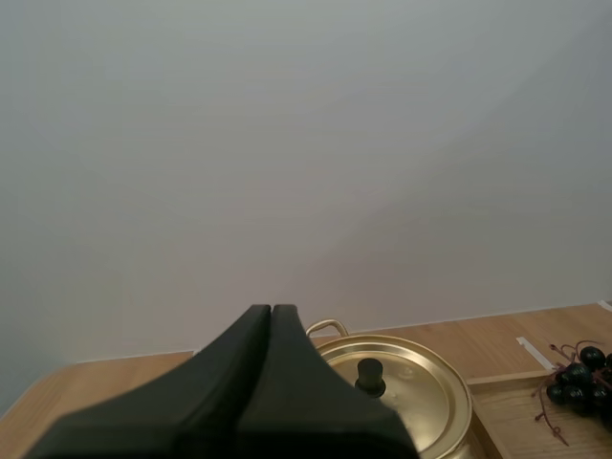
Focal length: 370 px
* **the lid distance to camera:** 13.4in
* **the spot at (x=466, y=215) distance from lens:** 19.9in
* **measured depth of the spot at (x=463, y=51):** 17.2in
